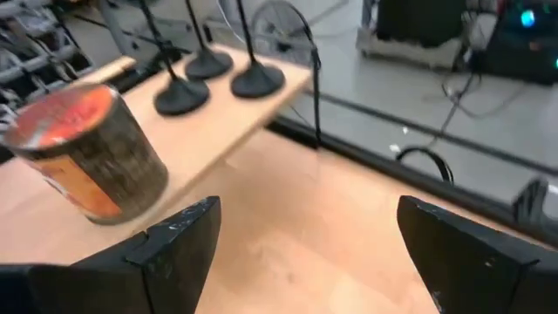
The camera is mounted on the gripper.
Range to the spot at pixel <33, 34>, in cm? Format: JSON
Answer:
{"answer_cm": 172.2}
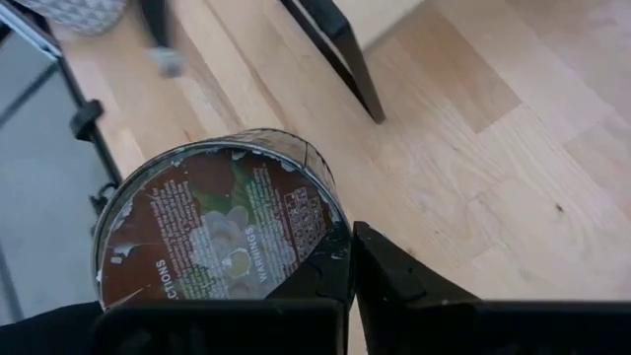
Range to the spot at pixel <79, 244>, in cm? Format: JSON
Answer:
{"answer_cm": 138.3}
